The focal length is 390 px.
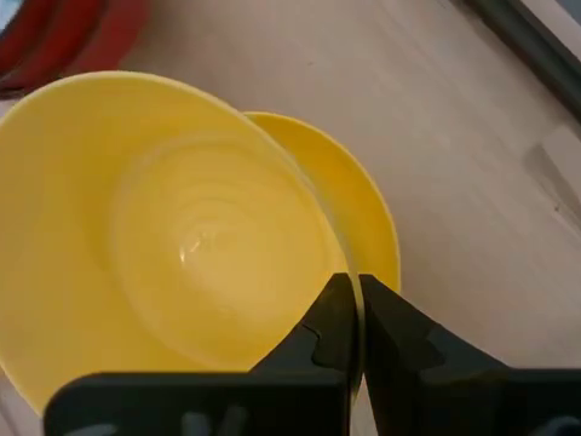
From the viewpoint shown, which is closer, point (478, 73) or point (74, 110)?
point (74, 110)

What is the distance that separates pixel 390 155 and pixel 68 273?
0.14 metres

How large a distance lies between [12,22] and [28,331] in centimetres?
10.4

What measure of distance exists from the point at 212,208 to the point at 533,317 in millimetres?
137

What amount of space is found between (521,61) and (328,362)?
1.046ft

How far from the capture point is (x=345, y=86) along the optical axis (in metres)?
0.18

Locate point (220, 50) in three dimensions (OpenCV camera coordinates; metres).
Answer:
(-0.035, -0.086, 0.203)

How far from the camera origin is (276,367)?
60mm

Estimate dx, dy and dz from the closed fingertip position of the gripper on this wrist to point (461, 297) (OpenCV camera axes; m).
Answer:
(0.057, 0.015, 0.058)

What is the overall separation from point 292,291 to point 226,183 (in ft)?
0.14

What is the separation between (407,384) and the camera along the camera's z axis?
6.2 cm

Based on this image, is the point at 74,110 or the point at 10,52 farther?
the point at 10,52

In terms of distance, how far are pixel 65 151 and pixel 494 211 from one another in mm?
163

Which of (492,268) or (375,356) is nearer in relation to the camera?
(375,356)

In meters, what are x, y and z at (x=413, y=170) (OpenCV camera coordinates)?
(0.055, -0.021, 0.173)

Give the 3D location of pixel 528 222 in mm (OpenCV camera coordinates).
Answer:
(100, 2, 158)

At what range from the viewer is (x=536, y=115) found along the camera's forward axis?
28.6 cm

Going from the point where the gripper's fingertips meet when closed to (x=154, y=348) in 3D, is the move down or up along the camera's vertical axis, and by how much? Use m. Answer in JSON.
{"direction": "down", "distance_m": 0.030}

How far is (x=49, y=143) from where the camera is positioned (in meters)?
0.12

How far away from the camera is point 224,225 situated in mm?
143

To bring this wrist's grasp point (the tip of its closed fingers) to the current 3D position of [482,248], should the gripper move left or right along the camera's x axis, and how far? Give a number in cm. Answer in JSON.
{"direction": "right", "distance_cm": 6.5}

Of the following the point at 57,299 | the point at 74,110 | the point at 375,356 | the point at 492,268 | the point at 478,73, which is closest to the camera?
the point at 375,356

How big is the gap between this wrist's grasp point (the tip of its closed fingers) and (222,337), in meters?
0.06

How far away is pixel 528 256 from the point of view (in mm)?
158

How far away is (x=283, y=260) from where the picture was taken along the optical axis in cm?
13.8

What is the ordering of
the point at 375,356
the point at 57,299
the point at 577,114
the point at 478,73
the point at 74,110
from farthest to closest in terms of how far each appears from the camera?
the point at 478,73 → the point at 577,114 → the point at 57,299 → the point at 74,110 → the point at 375,356

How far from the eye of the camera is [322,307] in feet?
0.27
